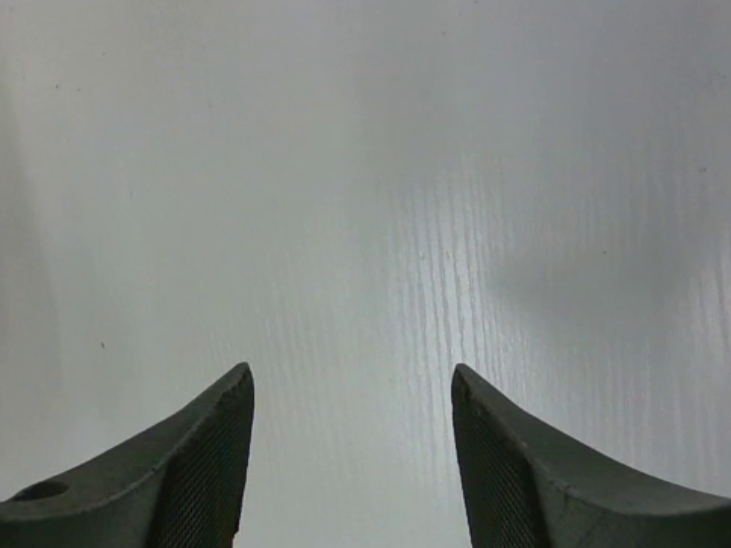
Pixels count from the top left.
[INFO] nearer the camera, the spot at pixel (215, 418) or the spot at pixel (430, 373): the spot at pixel (215, 418)
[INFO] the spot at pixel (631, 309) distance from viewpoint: 7.4 in
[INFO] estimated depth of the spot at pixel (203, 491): 3.8 in
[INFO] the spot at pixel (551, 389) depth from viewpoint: 8.0 in
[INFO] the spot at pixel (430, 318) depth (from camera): 8.8 in
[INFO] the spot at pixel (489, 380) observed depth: 8.4 in
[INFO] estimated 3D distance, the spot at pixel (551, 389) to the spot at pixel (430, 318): 2.0 in
